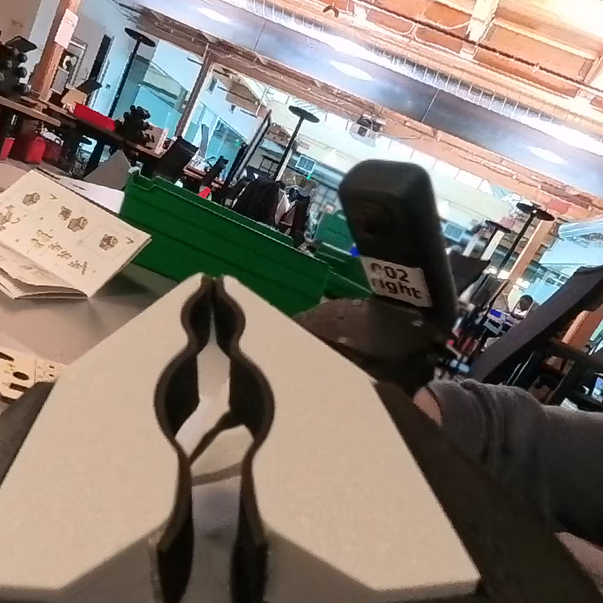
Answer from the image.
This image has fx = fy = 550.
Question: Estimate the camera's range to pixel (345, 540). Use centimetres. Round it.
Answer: 7

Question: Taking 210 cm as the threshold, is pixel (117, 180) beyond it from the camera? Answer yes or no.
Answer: Yes.

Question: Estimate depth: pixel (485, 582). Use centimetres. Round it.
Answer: 7

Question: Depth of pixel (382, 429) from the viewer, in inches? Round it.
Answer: 3

